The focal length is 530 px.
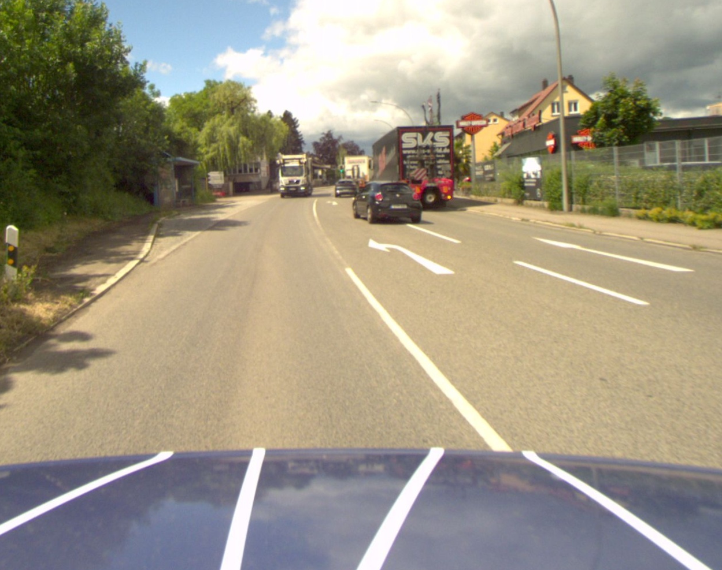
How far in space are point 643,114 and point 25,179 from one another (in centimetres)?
2122

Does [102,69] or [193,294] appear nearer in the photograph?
[193,294]

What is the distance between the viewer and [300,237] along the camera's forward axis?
14824 mm

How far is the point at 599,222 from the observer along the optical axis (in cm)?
1746

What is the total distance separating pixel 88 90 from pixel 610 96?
18.8 m

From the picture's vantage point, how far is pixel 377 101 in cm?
4865

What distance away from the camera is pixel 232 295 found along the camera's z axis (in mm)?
7648

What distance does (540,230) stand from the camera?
660 inches

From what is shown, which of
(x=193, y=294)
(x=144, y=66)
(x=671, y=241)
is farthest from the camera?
(x=144, y=66)

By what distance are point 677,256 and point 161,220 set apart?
1658cm

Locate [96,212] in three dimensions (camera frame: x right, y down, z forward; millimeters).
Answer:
(-10485, -2722, 19107)

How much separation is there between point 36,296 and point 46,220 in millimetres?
7602

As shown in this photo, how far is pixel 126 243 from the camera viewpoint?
13128 mm

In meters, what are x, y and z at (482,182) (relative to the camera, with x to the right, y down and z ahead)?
(6.30, -5.67, 29.76)

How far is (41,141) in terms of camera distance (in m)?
13.5

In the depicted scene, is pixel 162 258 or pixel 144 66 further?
pixel 144 66

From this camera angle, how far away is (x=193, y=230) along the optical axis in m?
17.1

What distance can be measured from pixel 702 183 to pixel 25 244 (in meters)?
16.2

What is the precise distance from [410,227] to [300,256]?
6.89 m

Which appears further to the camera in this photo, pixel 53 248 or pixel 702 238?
pixel 702 238

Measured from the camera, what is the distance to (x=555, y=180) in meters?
21.1

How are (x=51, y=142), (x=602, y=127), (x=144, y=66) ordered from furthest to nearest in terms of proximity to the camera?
1. (x=602, y=127)
2. (x=144, y=66)
3. (x=51, y=142)

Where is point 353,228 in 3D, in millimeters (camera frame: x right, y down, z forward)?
(-379, -1819, 17104)
